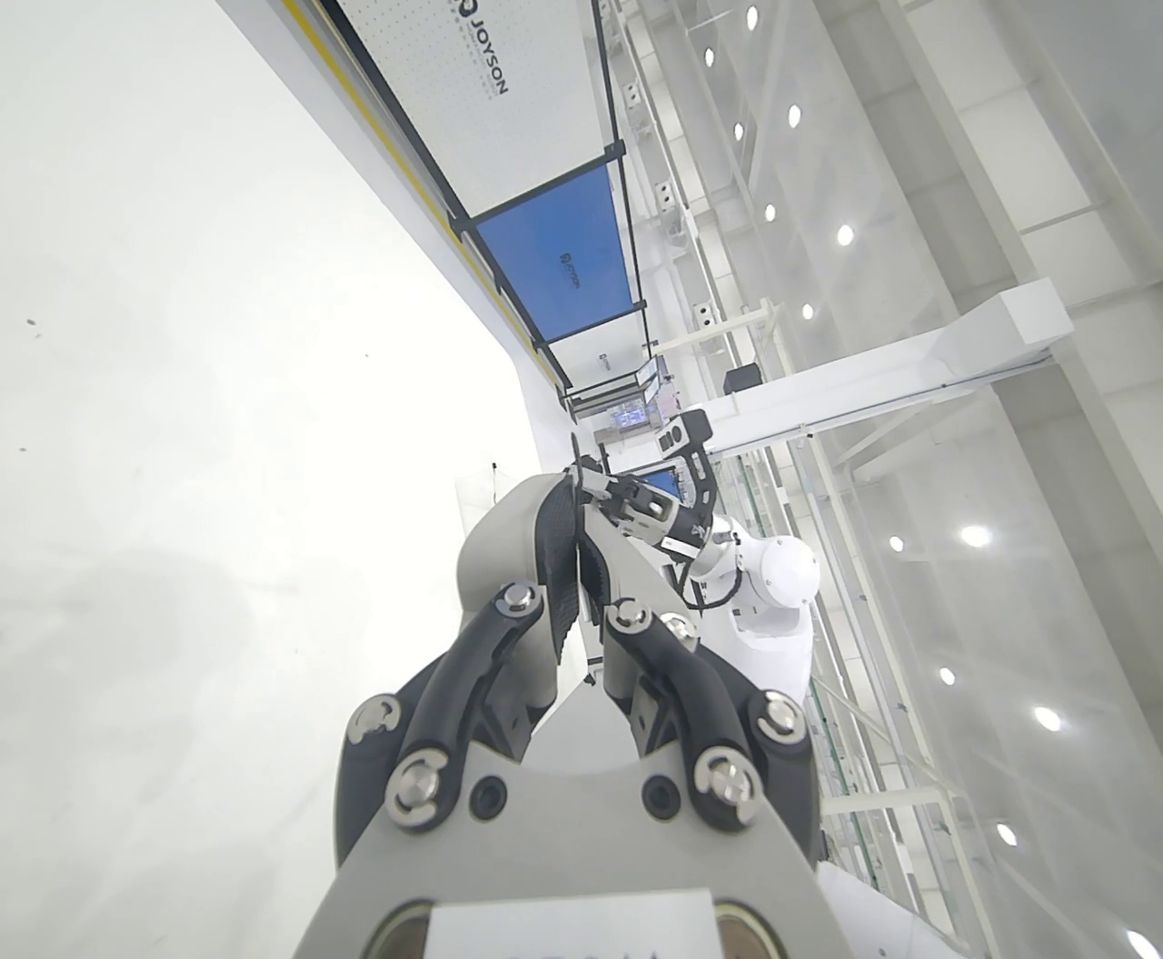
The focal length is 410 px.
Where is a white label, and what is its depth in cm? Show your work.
Location: (640, 924)
Endpoints: (430, 924), (714, 924)
Span in pixels = 714 - 430 = 284 px
Real span ≈ 3.3 cm
Depth = focal length · real span / span in pixels = 410 · 3.3 / 284 = 4.8 cm
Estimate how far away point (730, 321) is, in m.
4.277
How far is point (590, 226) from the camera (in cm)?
247.0
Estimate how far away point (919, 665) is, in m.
3.695
